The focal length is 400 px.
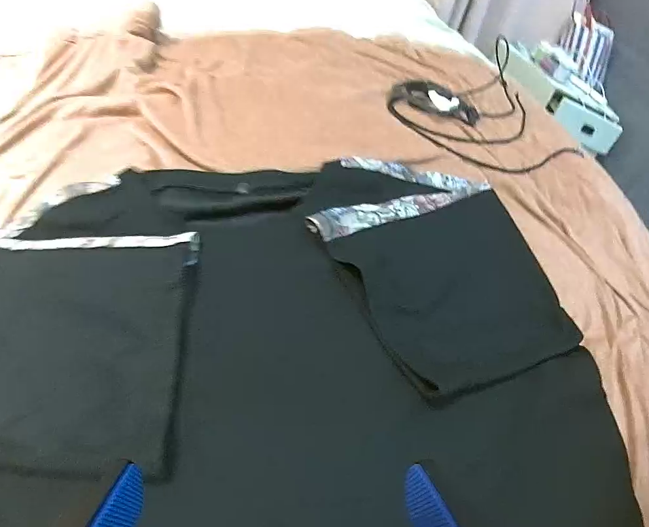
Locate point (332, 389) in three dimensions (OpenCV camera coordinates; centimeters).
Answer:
(0.6, 7.8, 24.2)

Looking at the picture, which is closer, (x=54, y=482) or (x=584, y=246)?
(x=54, y=482)

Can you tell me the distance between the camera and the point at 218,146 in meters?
0.378

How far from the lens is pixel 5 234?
0.901 feet

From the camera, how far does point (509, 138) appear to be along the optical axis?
0.543m

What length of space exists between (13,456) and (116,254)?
16.8 cm

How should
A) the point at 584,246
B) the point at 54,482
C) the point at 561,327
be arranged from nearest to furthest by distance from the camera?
the point at 54,482 < the point at 561,327 < the point at 584,246

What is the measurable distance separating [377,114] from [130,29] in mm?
370

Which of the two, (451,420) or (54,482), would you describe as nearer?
(54,482)

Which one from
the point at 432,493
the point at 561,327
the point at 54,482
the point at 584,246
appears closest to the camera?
the point at 432,493

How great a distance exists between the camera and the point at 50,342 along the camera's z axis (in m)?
0.222

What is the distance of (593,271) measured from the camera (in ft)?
1.445

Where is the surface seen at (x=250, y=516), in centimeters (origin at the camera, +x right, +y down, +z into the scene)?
(-3.8, 13.4, 18.1)

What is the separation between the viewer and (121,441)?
0.189 m

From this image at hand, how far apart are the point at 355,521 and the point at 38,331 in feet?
0.806

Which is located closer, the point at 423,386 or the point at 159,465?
the point at 159,465

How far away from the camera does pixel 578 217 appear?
47.8 cm

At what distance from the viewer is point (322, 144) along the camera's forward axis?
415 millimetres

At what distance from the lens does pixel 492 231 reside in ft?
1.274

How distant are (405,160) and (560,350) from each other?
0.836 feet

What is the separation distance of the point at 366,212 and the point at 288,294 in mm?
120

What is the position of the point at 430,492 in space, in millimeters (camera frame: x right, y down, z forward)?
(27, 53, 83)
